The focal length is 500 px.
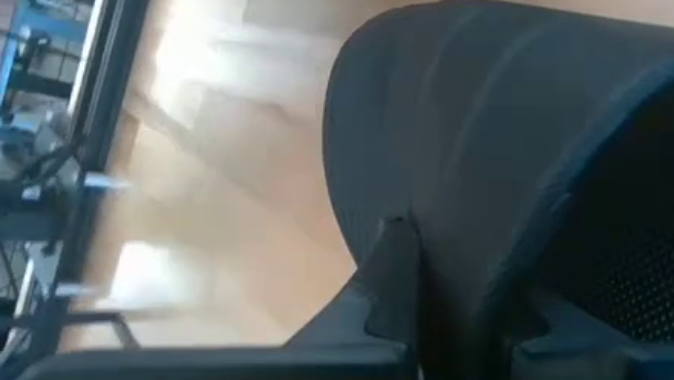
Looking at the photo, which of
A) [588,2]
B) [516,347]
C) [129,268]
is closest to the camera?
[516,347]

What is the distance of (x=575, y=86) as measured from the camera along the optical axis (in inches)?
2.84

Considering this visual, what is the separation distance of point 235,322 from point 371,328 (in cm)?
23.8

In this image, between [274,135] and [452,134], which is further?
[274,135]

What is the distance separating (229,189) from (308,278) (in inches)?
3.77

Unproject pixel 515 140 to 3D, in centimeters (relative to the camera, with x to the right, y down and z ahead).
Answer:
(2.9, -0.8, 7.8)

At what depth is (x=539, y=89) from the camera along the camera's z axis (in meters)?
0.08

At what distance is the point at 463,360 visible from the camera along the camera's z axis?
0.07 m

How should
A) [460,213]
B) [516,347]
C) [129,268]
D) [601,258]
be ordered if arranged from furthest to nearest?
1. [129,268]
2. [601,258]
3. [460,213]
4. [516,347]

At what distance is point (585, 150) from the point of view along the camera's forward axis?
6.5 centimetres

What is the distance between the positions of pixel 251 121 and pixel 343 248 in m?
0.11

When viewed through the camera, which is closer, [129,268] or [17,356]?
[129,268]

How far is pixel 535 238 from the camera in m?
0.07

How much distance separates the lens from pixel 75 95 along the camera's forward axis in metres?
0.50

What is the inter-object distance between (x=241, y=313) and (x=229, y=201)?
2.63 inches

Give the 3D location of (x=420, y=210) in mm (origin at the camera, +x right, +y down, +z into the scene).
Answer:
(17, 4, 97)

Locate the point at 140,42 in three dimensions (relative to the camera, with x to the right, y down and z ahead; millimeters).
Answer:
(-180, -137, 471)

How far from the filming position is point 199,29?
1.227 ft

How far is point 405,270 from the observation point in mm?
76

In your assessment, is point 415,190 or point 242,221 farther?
point 242,221

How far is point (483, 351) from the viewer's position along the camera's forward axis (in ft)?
0.23

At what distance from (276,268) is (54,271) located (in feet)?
1.05
